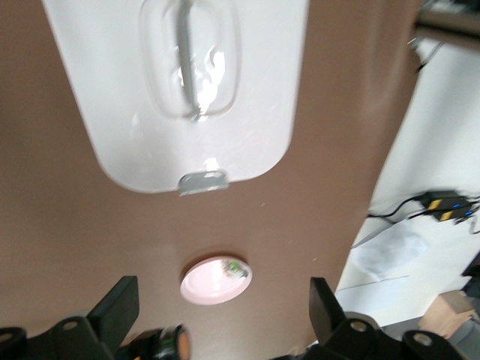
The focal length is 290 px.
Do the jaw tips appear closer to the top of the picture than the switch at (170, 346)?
Yes.
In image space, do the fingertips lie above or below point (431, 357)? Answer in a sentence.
In the frame, the fingertips are above point (431, 357).
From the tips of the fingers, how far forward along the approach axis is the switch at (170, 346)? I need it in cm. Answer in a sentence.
The gripper's remaining advance to be level with the switch at (170, 346) is 9.2cm.
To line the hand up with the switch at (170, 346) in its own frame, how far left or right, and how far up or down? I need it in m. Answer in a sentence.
To center the switch at (170, 346) on the tool axis, the gripper moves 0.056m to the left and 0.095m down.
